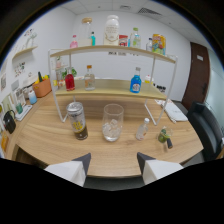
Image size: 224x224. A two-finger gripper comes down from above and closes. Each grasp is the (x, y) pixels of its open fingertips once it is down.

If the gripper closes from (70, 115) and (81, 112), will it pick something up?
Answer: No

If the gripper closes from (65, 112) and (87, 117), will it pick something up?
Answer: Yes

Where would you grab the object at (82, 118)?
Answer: [[65, 116], [86, 111]]

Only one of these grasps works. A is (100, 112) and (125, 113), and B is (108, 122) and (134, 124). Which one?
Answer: A

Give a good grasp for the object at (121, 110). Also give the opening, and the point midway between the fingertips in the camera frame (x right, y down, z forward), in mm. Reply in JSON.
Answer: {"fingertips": [[100, 116], [125, 118]], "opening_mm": 83, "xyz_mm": [4, 15, 283]}

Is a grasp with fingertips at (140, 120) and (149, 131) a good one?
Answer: Yes

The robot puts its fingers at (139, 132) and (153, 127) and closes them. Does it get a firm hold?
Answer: No

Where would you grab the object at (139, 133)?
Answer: [[136, 123], [151, 129]]

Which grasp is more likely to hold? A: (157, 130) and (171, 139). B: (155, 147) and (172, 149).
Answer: A

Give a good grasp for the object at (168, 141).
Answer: [[156, 135], [171, 140]]

